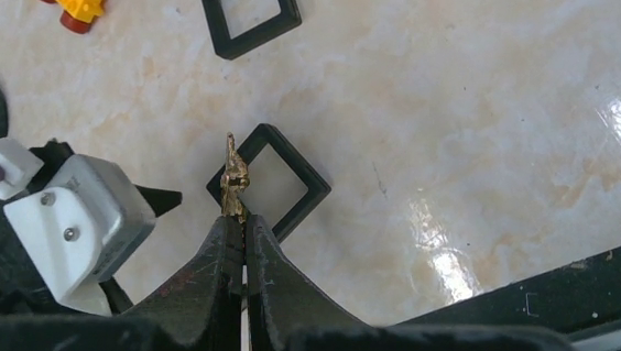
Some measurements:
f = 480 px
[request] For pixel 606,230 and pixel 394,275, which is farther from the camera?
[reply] Pixel 394,275.
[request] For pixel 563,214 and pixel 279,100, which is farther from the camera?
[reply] Pixel 279,100.
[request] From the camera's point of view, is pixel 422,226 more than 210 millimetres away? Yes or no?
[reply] Yes.
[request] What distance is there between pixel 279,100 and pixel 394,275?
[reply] Roughly 151 millimetres in a straight line.
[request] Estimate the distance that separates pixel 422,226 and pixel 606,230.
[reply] Somewhere around 98 millimetres.
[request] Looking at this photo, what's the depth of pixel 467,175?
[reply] Depth: 309 millimetres.
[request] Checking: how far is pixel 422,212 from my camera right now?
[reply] Somewhere near 320 millimetres.
